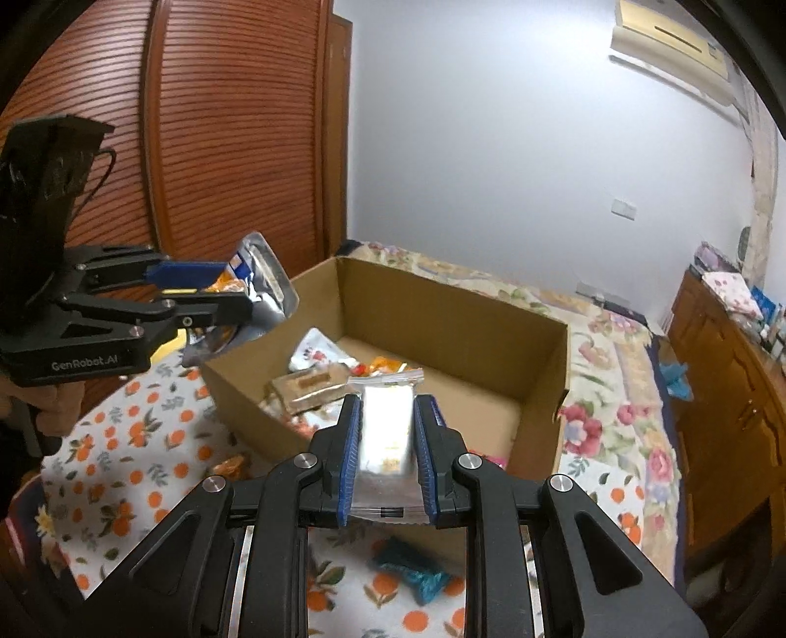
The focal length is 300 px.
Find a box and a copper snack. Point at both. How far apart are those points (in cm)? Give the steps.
Box: pixel (492, 359), depth ≈ 34.7 cm
Copper snack: pixel (309, 388), depth ≈ 32.1 cm
Offset across the image ≈ 21.4 cm
Depth offset = 34.7 − 32.1 = 2.6 cm
Total distance = √(offset across the image² + depth offset²) = √(21.4² + 2.6²) = 21.6 cm
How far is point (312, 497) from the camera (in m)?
0.066
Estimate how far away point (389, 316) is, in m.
0.399
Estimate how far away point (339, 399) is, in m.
0.325
